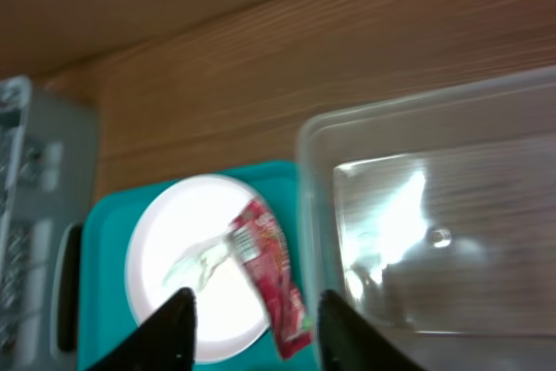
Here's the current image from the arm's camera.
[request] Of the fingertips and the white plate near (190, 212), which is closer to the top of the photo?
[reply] The white plate near (190, 212).
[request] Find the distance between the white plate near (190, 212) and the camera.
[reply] About 37.2 cm.
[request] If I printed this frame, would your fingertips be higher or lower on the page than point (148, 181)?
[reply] Lower.
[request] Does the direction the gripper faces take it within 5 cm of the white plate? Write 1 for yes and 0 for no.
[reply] 0
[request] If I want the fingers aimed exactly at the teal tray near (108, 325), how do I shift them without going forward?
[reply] 17.5 cm left, 24.4 cm down.
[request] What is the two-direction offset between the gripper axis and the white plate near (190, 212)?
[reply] 7.3 cm left, 11.2 cm down.
